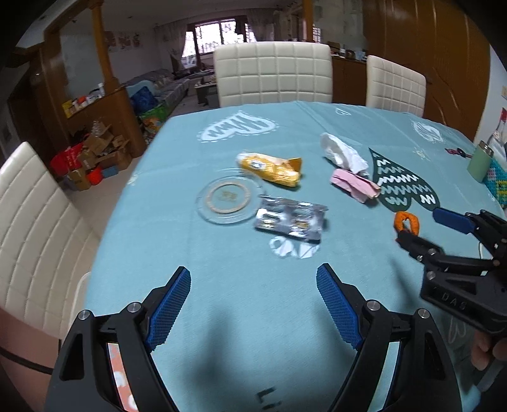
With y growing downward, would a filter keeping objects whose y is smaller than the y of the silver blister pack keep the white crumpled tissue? yes
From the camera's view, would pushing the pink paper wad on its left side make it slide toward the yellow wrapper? no
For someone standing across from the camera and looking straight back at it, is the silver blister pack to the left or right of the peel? right
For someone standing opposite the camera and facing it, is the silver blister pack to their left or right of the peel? right
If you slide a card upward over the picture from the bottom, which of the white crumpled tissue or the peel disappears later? the white crumpled tissue
